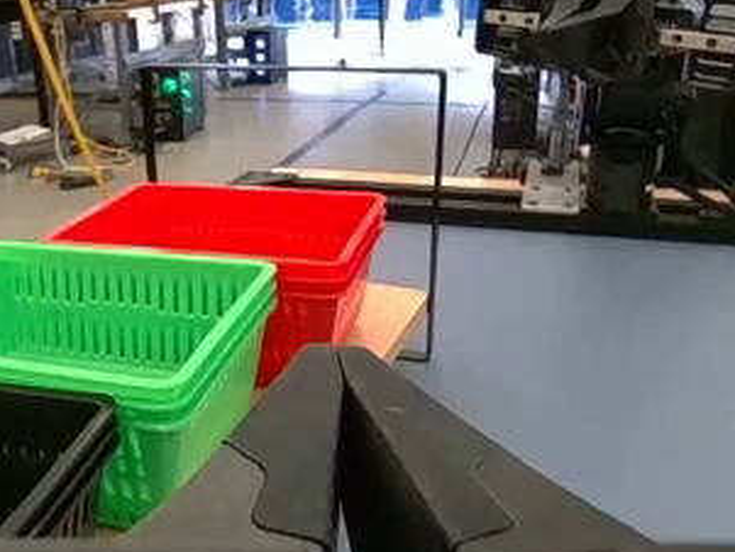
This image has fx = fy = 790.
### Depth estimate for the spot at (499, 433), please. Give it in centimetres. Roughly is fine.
About 44 centimetres from the camera.

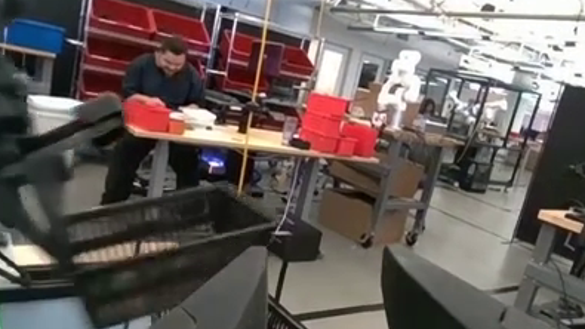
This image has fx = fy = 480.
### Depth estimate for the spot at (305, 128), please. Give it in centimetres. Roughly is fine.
About 302 centimetres from the camera.

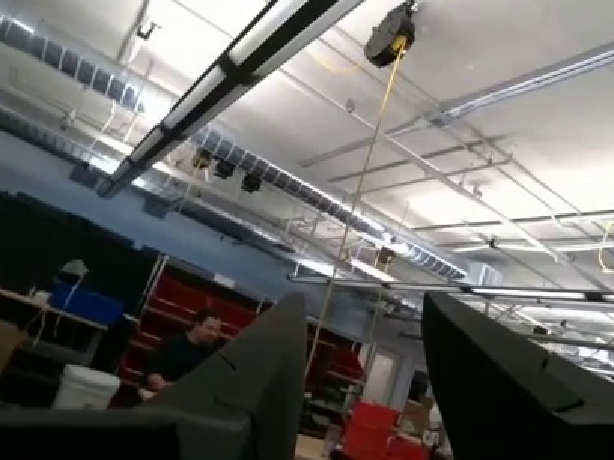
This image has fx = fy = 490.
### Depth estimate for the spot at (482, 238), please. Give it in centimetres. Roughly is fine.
About 457 centimetres from the camera.

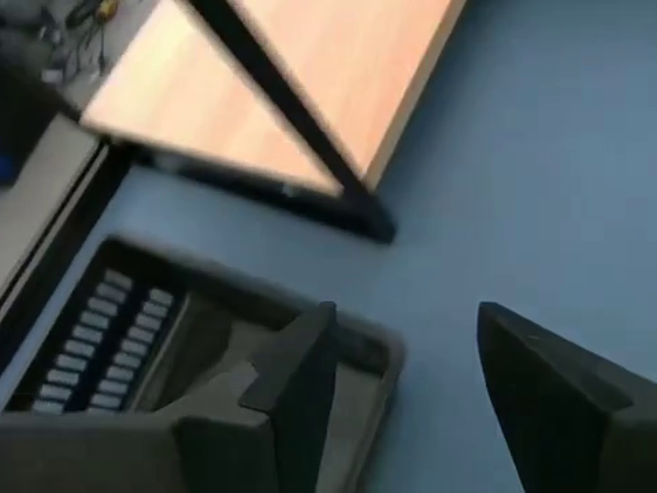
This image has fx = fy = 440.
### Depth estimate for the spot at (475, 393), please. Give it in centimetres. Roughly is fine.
About 18 centimetres from the camera.

